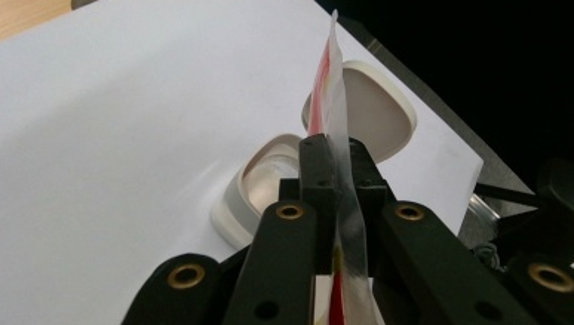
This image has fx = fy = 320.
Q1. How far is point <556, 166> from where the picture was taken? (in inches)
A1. 16.3

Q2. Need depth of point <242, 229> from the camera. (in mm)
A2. 272

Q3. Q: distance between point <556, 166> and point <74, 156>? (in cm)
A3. 55.8

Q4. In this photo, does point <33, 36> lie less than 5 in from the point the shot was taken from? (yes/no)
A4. No

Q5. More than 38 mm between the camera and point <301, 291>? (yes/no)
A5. Yes

